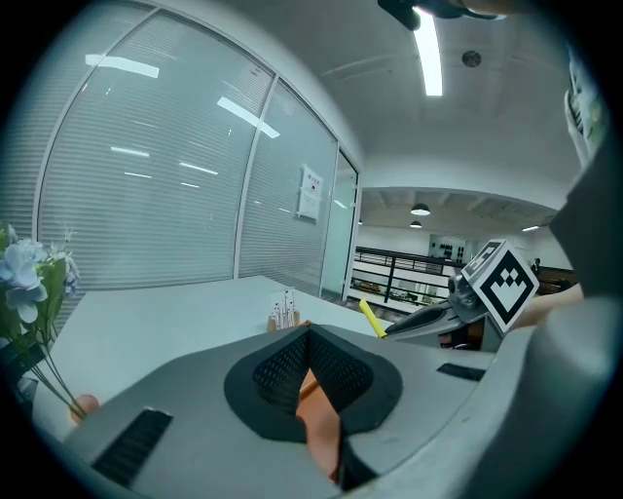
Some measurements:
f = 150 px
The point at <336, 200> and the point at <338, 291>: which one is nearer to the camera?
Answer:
point at <336, 200>
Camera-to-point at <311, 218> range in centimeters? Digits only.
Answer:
147
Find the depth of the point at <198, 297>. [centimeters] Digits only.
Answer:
53
